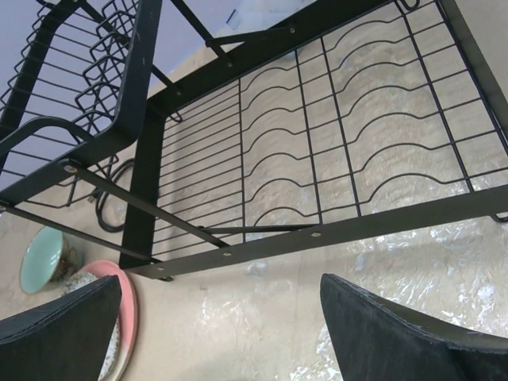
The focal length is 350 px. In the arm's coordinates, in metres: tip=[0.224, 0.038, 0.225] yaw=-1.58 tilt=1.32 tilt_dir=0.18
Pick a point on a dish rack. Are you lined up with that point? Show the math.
Dish rack: at (334, 138)
Going straight down, the gripper lands at: (360, 332)
Error right in the image ≈ 0.014 m (measured in the arm's xy plane; from this camera angle, the point appears left of the landing spot)
Error up in the image ≈ 0.194 m
Image right, in the arm's axes = (cos(yaw), sin(yaw)) = (cos(-1.58), sin(-1.58)) = (-0.009, -1.000)
Image up, in the arm's axes = (-sin(yaw), cos(yaw)) = (1.000, -0.009)
Move = error right * image right + error up * image up = 0.014 * (-0.009, -1.000) + 0.194 * (1.000, -0.009) = (0.194, -0.016) m
Goal = tip + move = (0.224, 0.038) + (0.194, -0.016) = (0.418, 0.022) m
Distance to move = sqrt(0.194^2 + (-0.016)^2) = 0.195 m
Lined up (within 0.02 m)? 0.195 >= 0.02, so no
